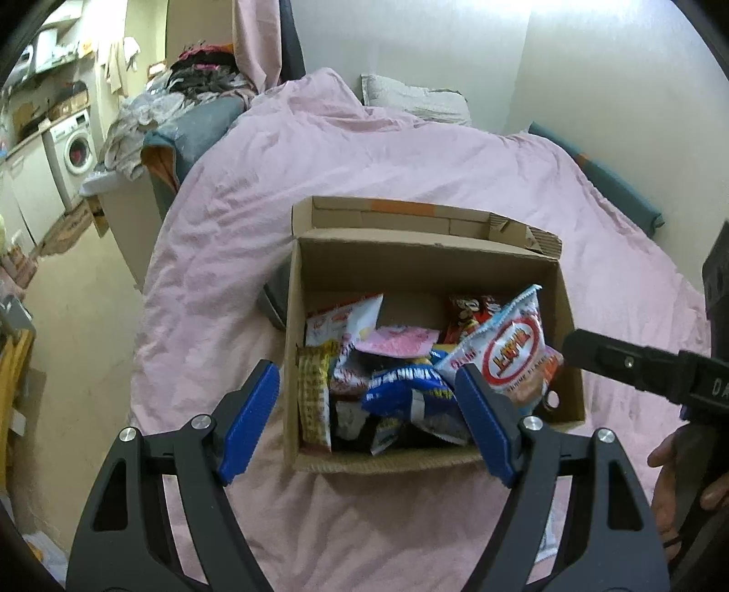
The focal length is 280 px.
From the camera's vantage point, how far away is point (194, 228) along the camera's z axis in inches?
13.17

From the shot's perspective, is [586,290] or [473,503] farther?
[586,290]

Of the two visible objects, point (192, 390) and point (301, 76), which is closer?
point (192, 390)

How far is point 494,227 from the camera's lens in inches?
15.88

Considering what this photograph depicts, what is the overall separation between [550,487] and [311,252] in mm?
231

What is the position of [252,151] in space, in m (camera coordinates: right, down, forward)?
(-0.212, -0.265, 0.447)

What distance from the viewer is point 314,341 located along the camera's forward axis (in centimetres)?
25.1

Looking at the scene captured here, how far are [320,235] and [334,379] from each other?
4.61 inches

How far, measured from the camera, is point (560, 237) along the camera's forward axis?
1.785 feet

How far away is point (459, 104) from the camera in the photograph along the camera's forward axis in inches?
49.81

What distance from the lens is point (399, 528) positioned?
0.615ft

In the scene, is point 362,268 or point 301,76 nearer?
point 362,268

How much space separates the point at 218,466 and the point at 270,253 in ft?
1.178

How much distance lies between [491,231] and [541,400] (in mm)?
269

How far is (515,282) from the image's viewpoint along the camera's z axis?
0.302 metres

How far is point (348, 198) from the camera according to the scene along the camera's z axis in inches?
15.22

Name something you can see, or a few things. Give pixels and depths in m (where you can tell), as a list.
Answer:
- cluttered worktop [28,132]
- pale grey pillow [413,100]: 1.206 m
- white front-loading washing machine [73,146]
- crumpled pink duvet [410,164]: 0.716 m

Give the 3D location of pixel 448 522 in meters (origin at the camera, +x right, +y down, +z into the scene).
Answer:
(0.079, 0.220, 0.193)
